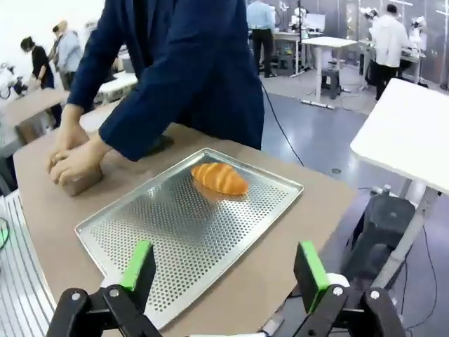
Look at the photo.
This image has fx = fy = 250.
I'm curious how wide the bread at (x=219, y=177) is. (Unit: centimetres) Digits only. 6.1
